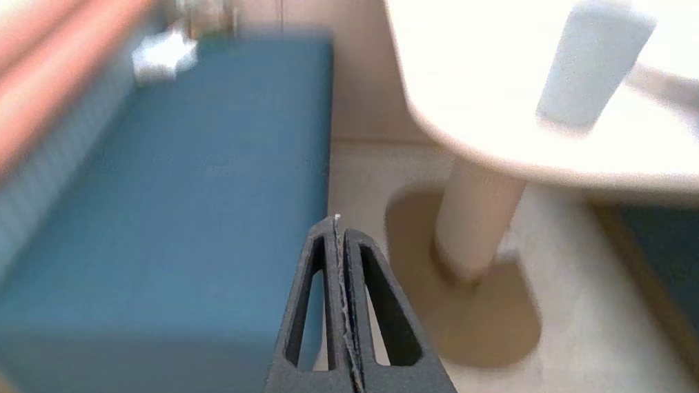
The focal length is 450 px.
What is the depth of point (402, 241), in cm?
138.2
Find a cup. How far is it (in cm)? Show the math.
Position in the image: (593, 63)
Endpoints: (557, 46), (620, 82)
Size in pixels = sqrt((620 - 557)^2 + (82 - 46)^2) = 73 px
Real size: about 7.3 cm
Depth = focal length * real size / size in pixels = 450 * 7.3 / 73 = 45.0 cm
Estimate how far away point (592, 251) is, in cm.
135.4
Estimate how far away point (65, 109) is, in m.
0.865
